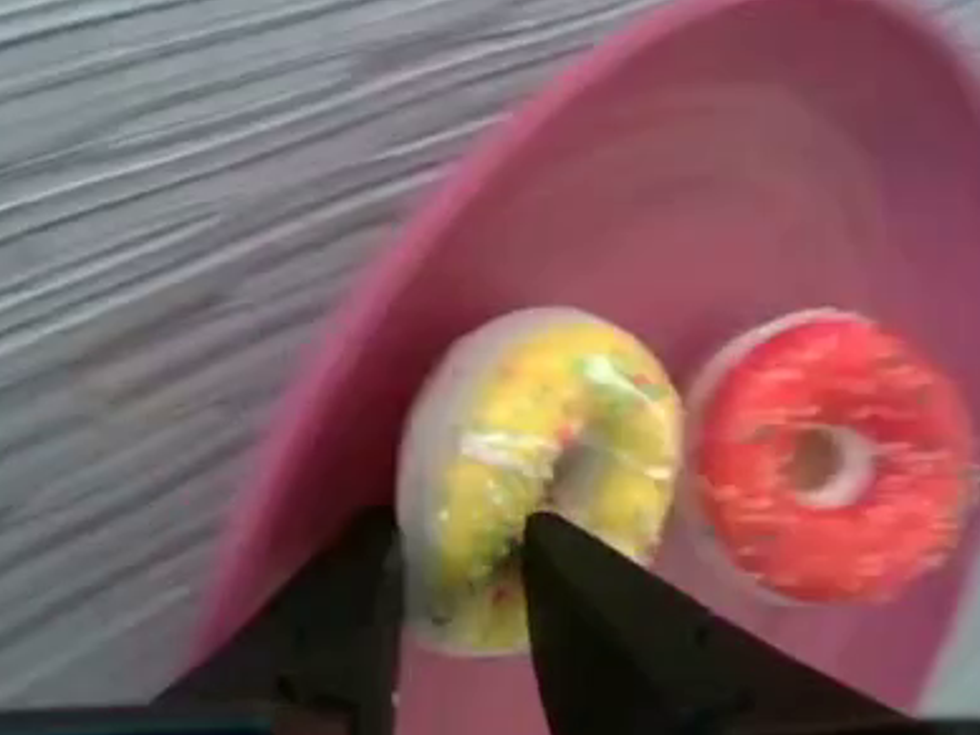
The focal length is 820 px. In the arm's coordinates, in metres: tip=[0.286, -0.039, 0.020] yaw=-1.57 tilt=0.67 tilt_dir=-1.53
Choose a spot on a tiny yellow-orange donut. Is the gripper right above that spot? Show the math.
Tiny yellow-orange donut: at (544, 455)
Where the gripper would land: (473, 543)
Error right in the image ≈ 0.006 m
Error up in the image ≈ 0.013 m
Image right, in the arm's axes = (cos(yaw), sin(yaw)) = (cos(-1.57), sin(-1.57)) = (0.001, -1.000)
Image up, in the arm's axes = (-sin(yaw), cos(yaw)) = (1.000, 0.001)
Move = error right · image right + error up · image up = 0.006 · (0.001, -1.000) + 0.013 · (1.000, 0.001) = (0.013, -0.006) m
Goal = tip + move = (0.286, -0.039) + (0.013, -0.006) = (0.299, -0.045) m
Distance to move = √(0.013² + (-0.006)²) = 0.014 m
Lined up (within 0.02 m)? 0.014 < 0.02, so yes
